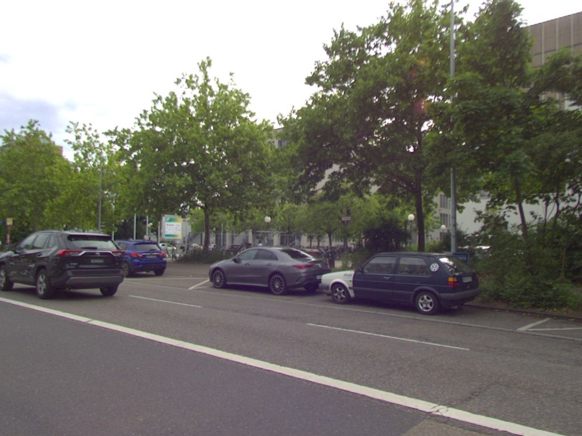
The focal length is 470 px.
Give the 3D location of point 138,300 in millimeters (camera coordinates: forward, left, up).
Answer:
(12568, 4153, -2171)

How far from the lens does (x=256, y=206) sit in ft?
96.3

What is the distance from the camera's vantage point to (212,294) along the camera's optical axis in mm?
15405

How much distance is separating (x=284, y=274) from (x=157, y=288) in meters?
5.98

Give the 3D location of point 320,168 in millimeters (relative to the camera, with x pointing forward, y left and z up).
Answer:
(20703, -1265, 2118)

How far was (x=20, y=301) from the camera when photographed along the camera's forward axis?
37.3ft

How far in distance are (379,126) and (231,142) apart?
1060 centimetres

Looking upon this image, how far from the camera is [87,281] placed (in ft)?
33.2

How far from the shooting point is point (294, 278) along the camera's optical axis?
45.2ft

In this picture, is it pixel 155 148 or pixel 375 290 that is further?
pixel 155 148

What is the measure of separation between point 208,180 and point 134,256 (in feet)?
50.3

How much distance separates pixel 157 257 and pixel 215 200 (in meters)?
7.21

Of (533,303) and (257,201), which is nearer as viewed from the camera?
(533,303)

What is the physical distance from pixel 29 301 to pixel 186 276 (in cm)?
1181

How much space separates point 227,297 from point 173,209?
18.6 m

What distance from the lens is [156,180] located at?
1008 inches

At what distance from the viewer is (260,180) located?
28245 mm

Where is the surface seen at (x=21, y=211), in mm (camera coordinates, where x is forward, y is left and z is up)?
(42591, 24895, 588)

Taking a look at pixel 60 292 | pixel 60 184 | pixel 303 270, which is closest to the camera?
pixel 60 292

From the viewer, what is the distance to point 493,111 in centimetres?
1143

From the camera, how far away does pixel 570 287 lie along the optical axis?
35.8 feet

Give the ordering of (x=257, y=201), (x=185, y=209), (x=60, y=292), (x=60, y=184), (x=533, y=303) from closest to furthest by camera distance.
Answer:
1. (x=60, y=292)
2. (x=533, y=303)
3. (x=257, y=201)
4. (x=185, y=209)
5. (x=60, y=184)

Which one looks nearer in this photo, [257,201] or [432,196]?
[432,196]
